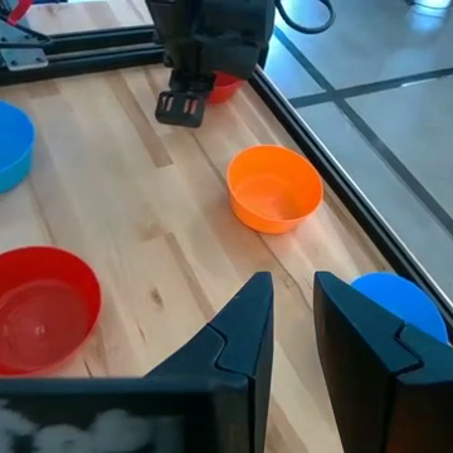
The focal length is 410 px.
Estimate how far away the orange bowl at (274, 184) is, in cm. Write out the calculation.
Actual size ≈ 11.4 cm
Opposite edges: (242, 152), (300, 221)
Size in the image = √((300 − 242)² + (221 − 152)²) = 90 px
Distance from the camera = focal length × actual size ÷ size in the image = 410 × 11.4 ÷ 90 = 51.9 cm
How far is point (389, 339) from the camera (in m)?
0.07
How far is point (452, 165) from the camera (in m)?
2.06
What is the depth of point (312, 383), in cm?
41.4
